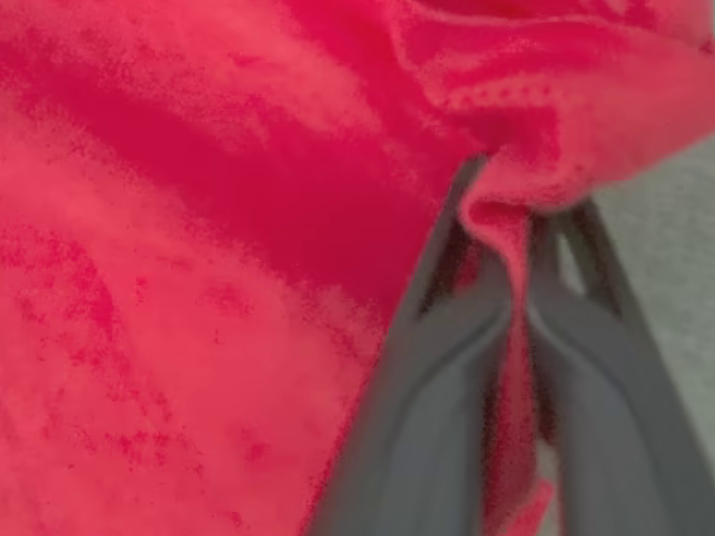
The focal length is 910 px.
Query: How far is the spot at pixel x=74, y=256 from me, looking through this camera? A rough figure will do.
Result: 16 centimetres.
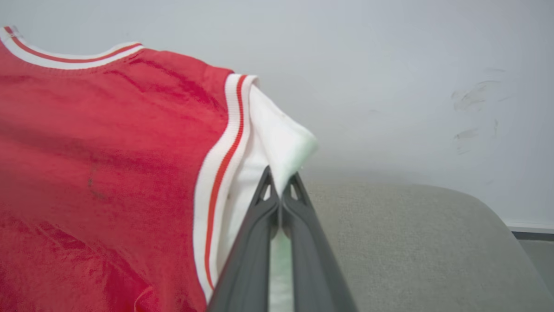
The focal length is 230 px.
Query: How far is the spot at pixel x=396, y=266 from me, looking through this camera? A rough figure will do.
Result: 29 centimetres.
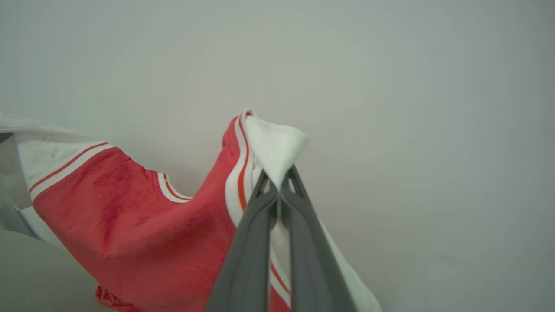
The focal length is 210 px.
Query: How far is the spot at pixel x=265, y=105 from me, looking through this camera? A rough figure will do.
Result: 26 centimetres.
